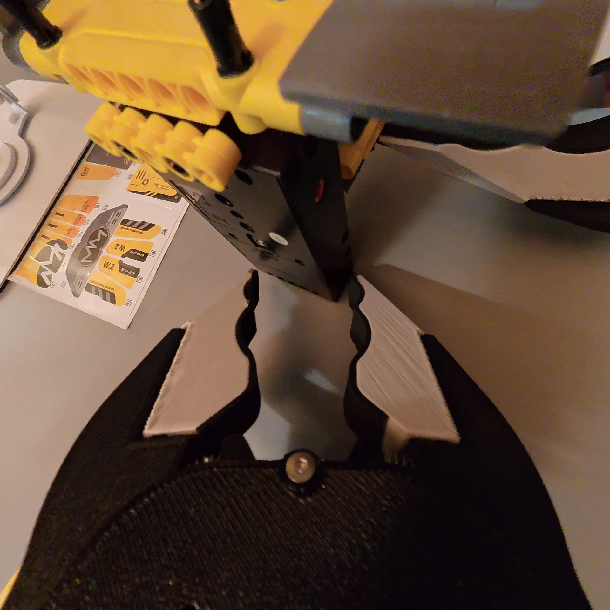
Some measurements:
the grey table at pixel (462, 330) depth: 13.5 centimetres
the white tray at pixel (13, 158) camera distance: 23.0 centimetres
Distance (the yellow beam at pixel (148, 59), the surface at (463, 204)): 16.3 centimetres
the surface at (463, 204) z distance from camera: 15.3 centimetres
